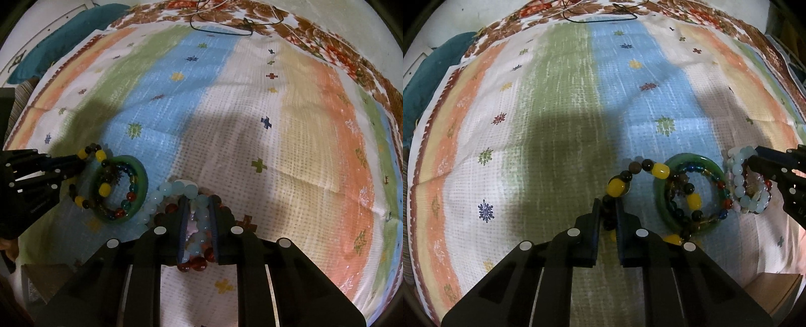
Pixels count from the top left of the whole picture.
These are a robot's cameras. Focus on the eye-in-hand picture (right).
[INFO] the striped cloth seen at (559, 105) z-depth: 0.153 metres
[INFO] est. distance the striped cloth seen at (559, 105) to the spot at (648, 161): 0.109 metres
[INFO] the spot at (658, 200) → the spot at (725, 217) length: 0.063 metres
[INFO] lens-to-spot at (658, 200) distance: 0.117 metres
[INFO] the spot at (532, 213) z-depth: 0.114 metres
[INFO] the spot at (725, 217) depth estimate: 0.095 metres
